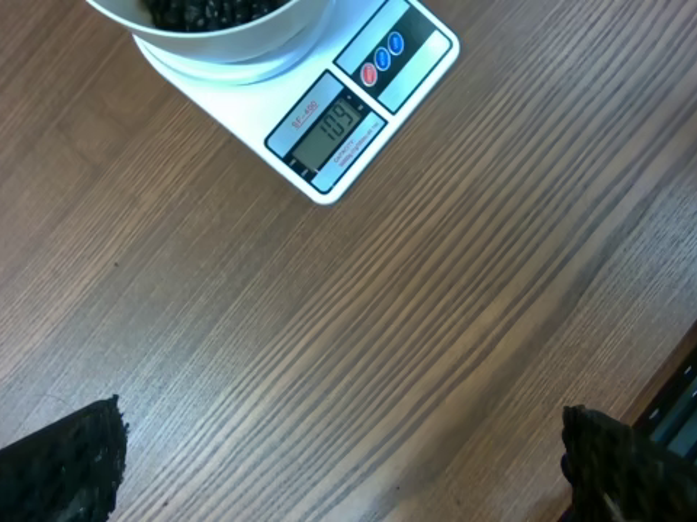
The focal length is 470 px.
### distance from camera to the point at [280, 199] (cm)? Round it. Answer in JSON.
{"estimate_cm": 33}

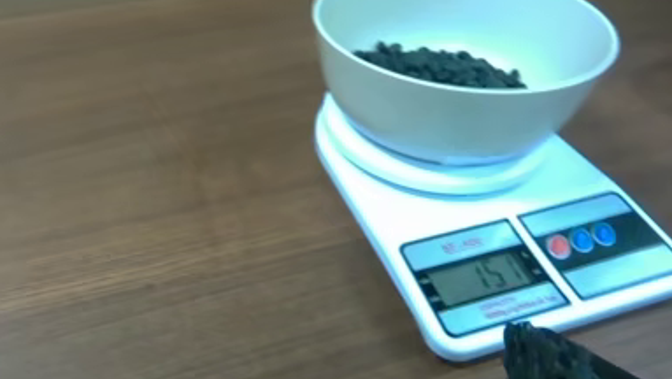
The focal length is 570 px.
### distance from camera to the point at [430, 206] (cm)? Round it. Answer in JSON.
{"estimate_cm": 33}

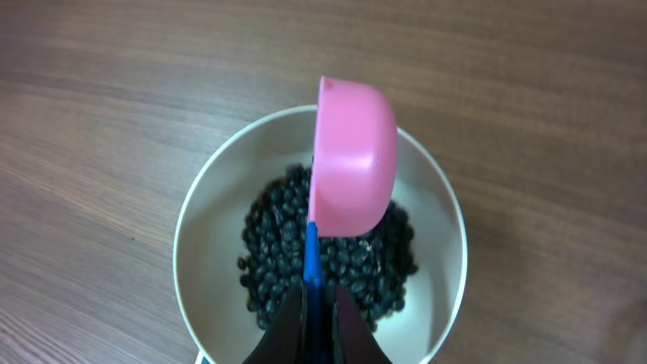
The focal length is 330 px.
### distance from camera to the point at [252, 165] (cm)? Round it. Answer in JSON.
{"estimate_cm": 23}

